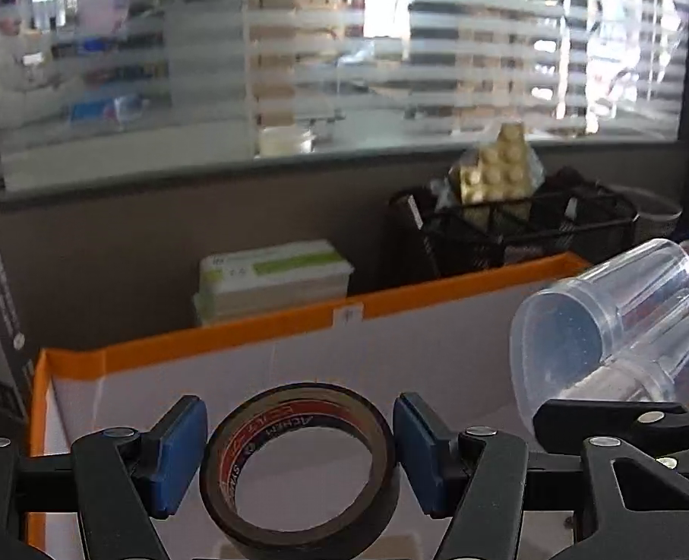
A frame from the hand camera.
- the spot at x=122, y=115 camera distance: 32.5 cm.
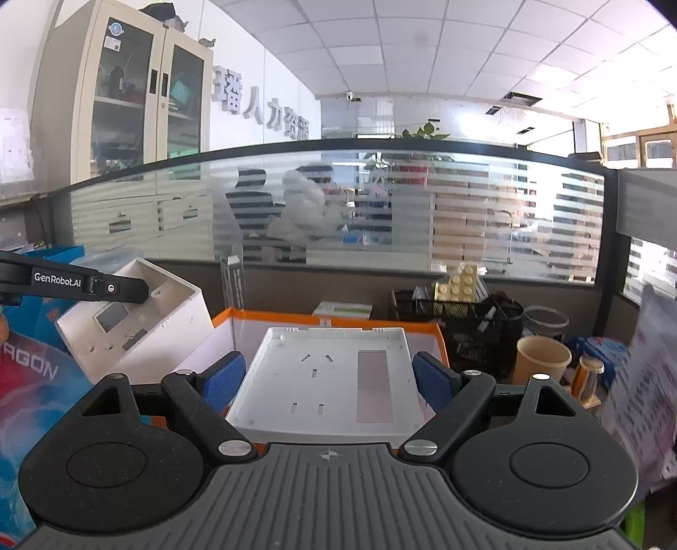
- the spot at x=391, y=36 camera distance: 235.0 cm.
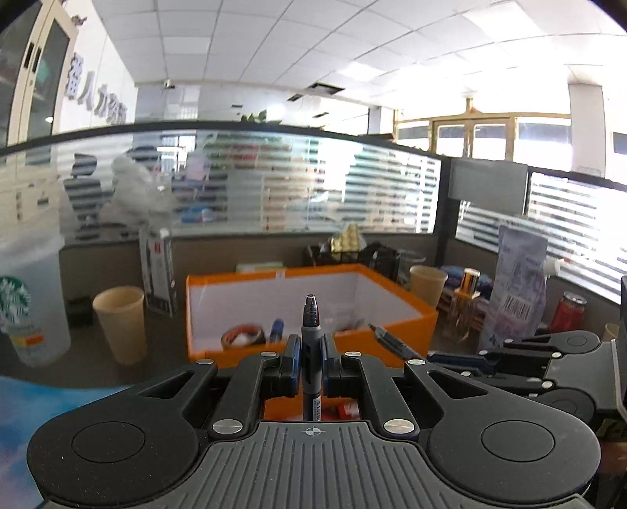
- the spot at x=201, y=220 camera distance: 51.2 cm.
